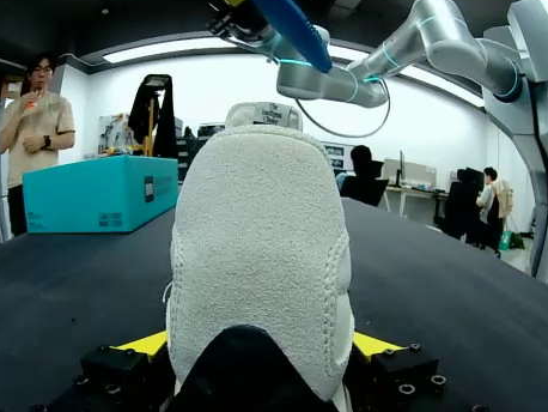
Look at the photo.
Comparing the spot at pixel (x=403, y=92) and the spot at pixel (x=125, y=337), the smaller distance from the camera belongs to the spot at pixel (x=125, y=337).
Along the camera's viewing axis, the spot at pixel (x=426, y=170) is 3391 mm out.
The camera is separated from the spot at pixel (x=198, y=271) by 68 mm.
